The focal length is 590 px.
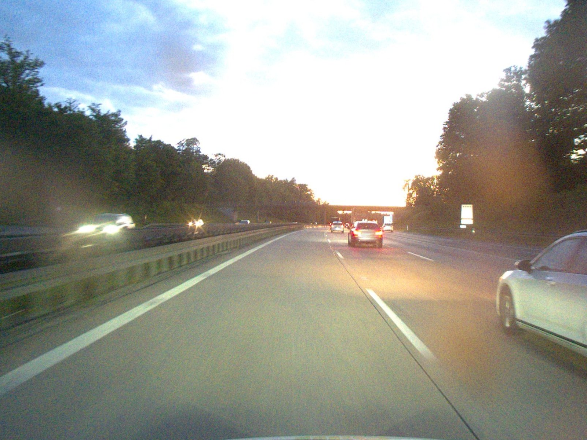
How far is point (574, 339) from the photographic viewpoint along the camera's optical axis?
6.14 m

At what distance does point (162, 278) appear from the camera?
1504 cm

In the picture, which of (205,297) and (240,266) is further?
(240,266)

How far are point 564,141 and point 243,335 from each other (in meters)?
63.3

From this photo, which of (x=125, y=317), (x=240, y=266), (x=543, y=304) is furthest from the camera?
(x=240, y=266)

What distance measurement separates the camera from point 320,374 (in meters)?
5.92

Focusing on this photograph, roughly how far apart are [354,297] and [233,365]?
19.1ft

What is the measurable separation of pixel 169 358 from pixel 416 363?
2.66m

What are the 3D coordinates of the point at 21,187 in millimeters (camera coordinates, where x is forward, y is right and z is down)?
(78170, -35373, -4067)

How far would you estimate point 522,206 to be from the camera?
58.8m

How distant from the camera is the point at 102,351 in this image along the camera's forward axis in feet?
22.3

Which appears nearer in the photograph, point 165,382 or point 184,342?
point 165,382

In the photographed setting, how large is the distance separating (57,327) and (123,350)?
1.81 meters

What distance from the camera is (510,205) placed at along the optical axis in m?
63.5

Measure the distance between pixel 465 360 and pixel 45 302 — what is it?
6.49 m

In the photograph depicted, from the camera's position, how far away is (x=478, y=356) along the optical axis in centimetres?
658

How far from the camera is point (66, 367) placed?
602 cm

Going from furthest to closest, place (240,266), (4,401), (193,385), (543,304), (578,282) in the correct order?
(240,266), (543,304), (578,282), (193,385), (4,401)

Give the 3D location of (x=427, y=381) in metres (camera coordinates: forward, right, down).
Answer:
(5.60, 1.27, 1.46)

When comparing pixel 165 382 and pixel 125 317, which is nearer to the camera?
pixel 165 382

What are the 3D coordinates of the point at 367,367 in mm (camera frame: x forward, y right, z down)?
(6089, 766, 1445)

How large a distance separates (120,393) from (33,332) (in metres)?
3.34

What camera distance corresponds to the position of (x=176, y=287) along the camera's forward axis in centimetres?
1290
